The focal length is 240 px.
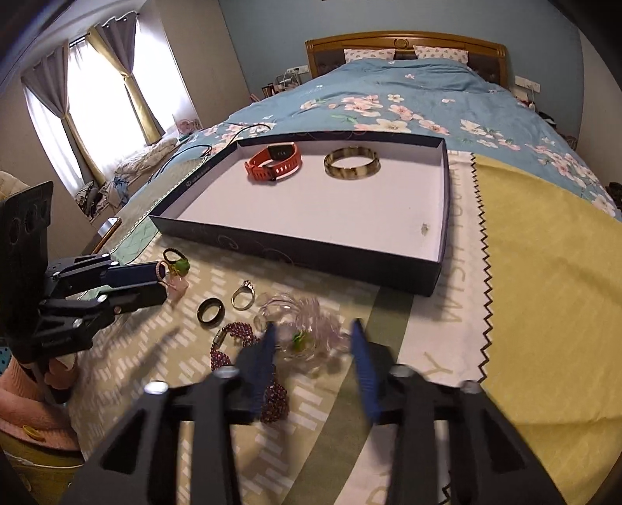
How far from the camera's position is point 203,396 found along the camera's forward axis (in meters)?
0.062

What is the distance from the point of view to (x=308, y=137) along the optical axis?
0.906 feet

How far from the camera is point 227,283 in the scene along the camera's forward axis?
0.579 ft

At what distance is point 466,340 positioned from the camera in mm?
109

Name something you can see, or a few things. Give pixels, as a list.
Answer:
- curtained window (89, 89)
- garnet bead bracelet (243, 332)
- clear crystal bracelet (306, 326)

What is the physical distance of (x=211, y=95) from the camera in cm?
188.0

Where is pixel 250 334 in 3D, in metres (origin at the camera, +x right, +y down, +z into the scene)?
(-0.039, 0.041, 0.143)

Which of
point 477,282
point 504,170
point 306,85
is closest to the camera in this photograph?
point 477,282

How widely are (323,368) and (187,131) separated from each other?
275.1 cm

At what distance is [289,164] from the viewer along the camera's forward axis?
253 millimetres

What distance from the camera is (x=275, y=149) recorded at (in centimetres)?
27.9

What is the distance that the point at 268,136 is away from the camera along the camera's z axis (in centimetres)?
30.0

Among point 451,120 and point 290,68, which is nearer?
point 451,120

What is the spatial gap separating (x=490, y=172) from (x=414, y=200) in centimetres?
11.2

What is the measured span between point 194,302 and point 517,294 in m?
0.235

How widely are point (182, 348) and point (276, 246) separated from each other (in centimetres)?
10.0

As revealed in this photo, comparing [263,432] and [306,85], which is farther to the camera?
[306,85]

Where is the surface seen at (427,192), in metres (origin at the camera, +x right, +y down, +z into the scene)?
(0.106, -0.071, 0.194)
